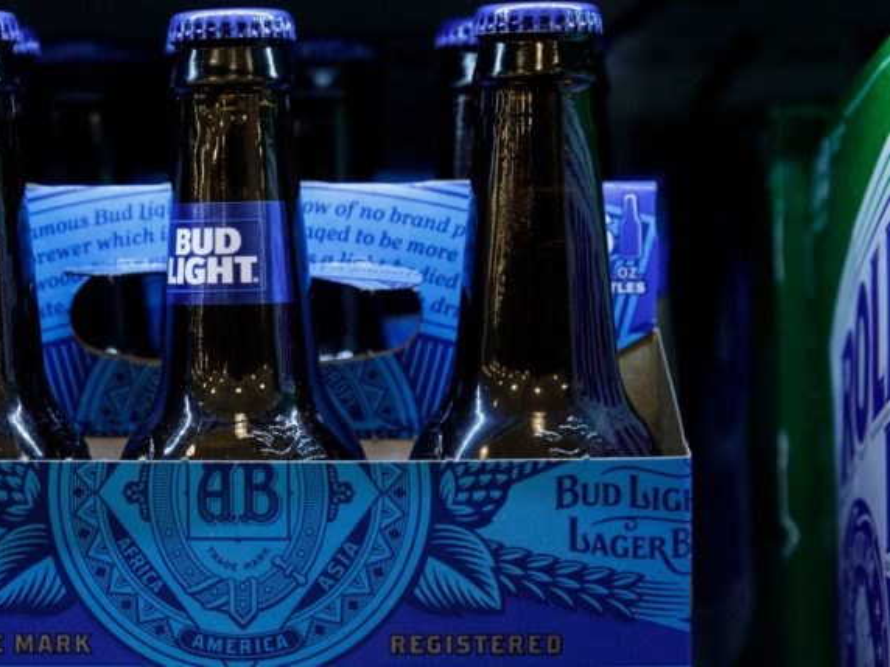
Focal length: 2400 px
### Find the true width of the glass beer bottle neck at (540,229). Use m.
about 0.027 m

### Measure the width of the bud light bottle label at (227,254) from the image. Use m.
about 0.026 m

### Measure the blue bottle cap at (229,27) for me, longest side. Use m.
about 0.028 m

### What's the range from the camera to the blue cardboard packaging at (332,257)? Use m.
about 0.638 m

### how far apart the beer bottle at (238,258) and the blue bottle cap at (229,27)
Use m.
about 0.052 m

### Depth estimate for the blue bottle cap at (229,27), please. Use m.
about 0.526 m

